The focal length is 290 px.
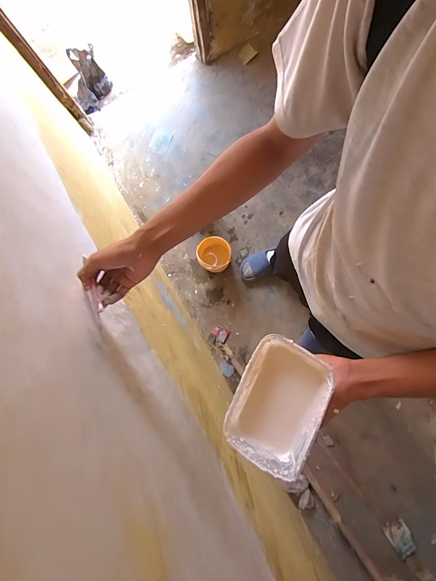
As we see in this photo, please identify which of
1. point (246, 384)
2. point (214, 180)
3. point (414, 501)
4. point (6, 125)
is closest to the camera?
point (214, 180)

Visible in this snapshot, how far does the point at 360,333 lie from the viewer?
0.46m

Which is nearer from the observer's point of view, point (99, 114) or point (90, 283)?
point (90, 283)

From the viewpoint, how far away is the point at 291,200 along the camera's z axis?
148.2cm

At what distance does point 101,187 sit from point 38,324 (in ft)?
4.33

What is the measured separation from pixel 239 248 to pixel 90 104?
1.19 meters

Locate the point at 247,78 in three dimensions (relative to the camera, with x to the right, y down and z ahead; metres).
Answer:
(0.177, -1.254, 1.585)

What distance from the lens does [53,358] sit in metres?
0.37

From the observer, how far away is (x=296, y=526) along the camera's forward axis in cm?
121.5

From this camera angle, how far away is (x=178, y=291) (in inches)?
58.62

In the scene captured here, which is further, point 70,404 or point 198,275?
point 198,275

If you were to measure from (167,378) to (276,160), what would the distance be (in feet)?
1.75

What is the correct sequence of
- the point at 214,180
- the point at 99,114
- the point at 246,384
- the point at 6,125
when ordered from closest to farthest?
1. the point at 214,180
2. the point at 246,384
3. the point at 6,125
4. the point at 99,114

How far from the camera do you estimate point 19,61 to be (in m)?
1.00

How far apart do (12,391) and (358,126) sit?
0.40m

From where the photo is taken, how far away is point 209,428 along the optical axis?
32.48 inches

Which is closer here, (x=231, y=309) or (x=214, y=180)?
(x=214, y=180)

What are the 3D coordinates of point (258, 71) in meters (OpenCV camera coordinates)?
(0.246, -1.308, 1.595)

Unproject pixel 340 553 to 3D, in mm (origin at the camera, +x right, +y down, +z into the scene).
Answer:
(491, 1038, 1333)

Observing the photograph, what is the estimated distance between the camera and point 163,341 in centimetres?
85.1

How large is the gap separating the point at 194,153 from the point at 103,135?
0.52 m

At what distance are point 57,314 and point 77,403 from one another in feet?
0.41

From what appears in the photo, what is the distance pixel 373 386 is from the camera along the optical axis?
0.44m
